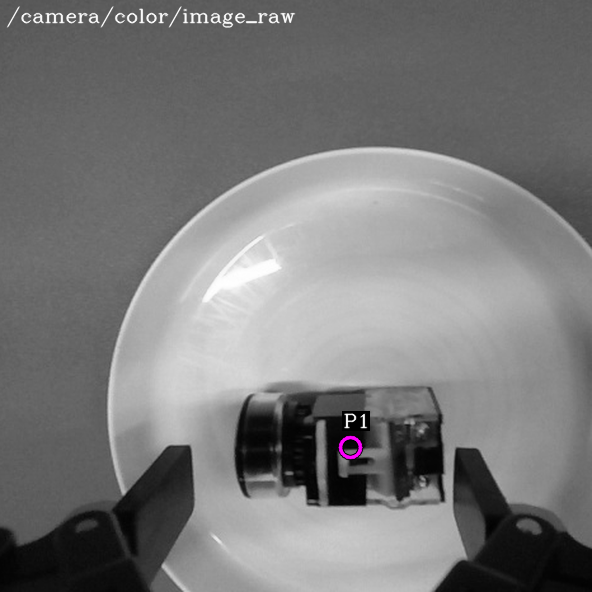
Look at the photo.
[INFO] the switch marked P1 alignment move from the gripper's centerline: right 1.0 cm and up 1.6 cm
